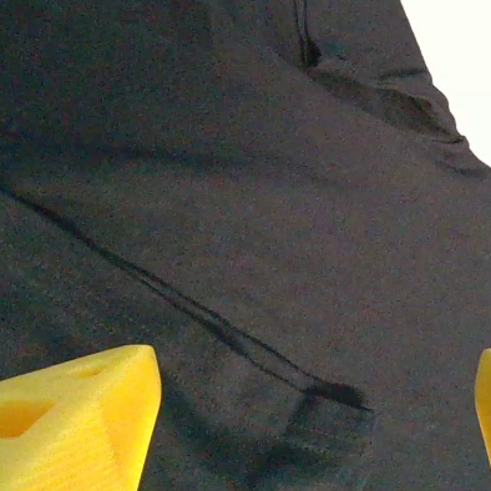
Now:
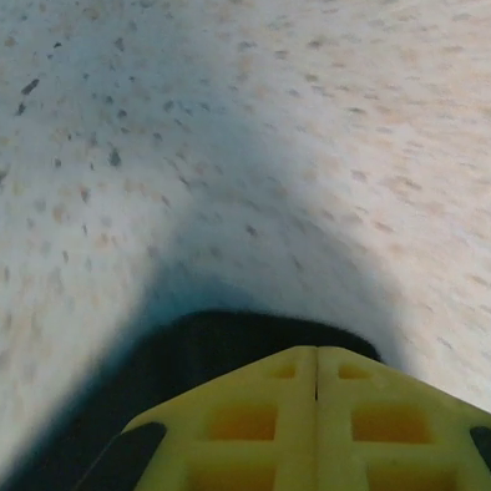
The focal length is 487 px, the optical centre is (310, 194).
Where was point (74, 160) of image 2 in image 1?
out of view
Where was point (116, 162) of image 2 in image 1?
out of view
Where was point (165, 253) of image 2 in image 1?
out of view
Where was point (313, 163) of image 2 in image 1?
out of view
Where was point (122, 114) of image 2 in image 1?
out of view
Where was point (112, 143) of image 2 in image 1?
out of view
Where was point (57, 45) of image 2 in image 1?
out of view
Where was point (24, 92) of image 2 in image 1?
out of view
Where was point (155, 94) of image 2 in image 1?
out of view
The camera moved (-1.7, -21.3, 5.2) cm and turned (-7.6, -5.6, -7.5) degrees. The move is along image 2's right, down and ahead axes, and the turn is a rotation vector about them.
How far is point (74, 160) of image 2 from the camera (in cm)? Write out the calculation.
Same point in image 1: out of view, so can't triangulate
Estimated depth ≈ 12.4 cm
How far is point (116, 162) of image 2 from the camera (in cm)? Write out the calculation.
Same point in image 1: out of view, so can't triangulate
Estimated depth ≈ 12.9 cm
